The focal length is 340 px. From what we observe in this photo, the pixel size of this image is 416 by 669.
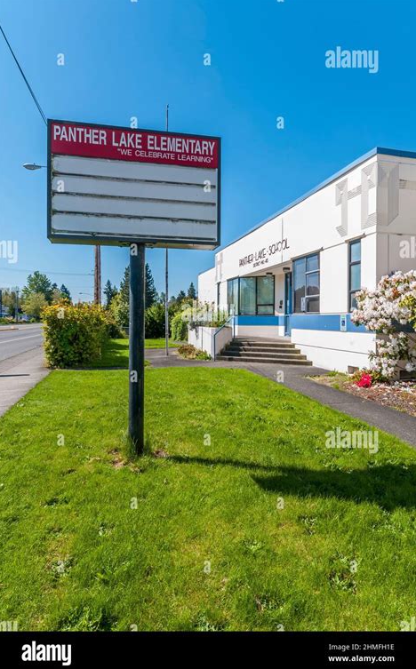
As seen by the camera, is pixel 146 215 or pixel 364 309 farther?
pixel 364 309

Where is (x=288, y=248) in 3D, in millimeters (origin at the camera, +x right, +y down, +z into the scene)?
(3234, -3460, 13573)

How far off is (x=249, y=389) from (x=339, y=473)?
3.80 metres

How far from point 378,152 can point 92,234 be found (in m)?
7.83

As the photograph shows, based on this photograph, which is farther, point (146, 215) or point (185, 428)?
point (185, 428)

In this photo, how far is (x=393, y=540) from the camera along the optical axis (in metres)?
2.72

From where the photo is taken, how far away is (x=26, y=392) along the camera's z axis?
7498 mm

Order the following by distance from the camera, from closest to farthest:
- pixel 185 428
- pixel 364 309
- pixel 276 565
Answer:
pixel 276 565, pixel 185 428, pixel 364 309

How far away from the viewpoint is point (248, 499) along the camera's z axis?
3.30 metres

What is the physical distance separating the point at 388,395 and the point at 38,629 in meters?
7.19

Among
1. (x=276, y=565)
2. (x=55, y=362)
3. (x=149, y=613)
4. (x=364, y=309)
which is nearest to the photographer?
(x=149, y=613)

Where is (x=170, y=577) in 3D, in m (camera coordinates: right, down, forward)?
(-0.26, 1.71, 2.36)

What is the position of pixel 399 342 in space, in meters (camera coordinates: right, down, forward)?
(4.56, 0.19, 8.04)

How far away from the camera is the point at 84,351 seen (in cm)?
1159

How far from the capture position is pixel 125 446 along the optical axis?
427cm

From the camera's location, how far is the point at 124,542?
106 inches

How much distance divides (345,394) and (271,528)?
534cm

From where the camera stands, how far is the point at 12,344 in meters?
23.0

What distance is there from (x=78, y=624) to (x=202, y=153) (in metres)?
4.78

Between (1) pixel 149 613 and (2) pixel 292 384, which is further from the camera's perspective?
(2) pixel 292 384

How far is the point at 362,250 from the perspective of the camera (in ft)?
30.1

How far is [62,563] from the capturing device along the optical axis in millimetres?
2466

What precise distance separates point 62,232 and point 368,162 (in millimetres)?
8165
